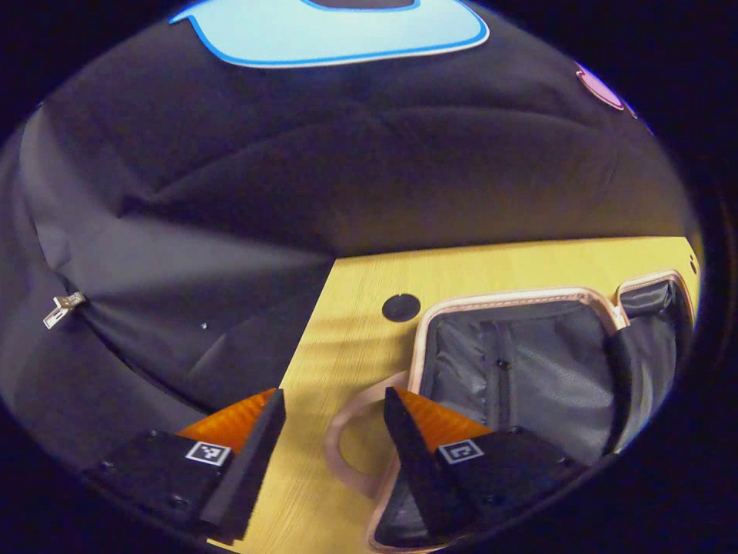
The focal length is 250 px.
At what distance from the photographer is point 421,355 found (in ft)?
0.695

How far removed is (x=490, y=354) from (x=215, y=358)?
48.3 centimetres

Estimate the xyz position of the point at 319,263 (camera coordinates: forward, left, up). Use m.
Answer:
(0.454, 0.091, 0.028)

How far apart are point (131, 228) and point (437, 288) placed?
49.1 cm

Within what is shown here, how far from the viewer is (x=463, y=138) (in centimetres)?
20.3

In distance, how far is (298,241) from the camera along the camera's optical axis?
1.278 ft

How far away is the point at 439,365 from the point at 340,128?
26.8cm

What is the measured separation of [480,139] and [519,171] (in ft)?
0.236

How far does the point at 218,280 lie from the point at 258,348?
0.568 feet

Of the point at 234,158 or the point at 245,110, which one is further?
the point at 234,158

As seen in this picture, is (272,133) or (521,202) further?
(521,202)

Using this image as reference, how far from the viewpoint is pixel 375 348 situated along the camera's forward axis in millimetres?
300

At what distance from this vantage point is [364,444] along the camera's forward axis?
0.191 m

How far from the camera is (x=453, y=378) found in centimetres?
19.3

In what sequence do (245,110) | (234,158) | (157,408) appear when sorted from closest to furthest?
(245,110) → (234,158) → (157,408)

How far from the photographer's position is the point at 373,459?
0.575 ft

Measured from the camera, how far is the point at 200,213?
0.289m

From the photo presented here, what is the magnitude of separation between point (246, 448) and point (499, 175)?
1.113ft

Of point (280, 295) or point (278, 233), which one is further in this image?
point (280, 295)

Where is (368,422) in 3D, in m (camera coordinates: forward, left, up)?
(0.211, -0.004, -0.164)

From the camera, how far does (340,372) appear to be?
28.0 centimetres

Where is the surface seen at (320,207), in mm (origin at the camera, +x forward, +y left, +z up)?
(313, 63, 105)

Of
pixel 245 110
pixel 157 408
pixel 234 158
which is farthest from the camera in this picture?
pixel 157 408
